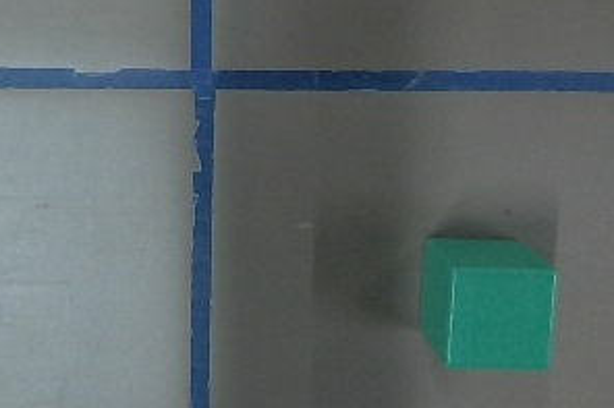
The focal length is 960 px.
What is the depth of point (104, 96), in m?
0.471
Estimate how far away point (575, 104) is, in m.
0.472
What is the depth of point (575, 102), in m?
0.472
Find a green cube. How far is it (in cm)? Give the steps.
Location: (490, 290)
Edges: (422, 302), (554, 307)
Apparent size = sqrt((554 - 422)^2 + (307 - 302)^2) = 132 px
Actual size: about 6.1 cm
Distance from the camera = focal length * actual size / apparent size = 960 * 6.1 / 132 = 44.4 cm
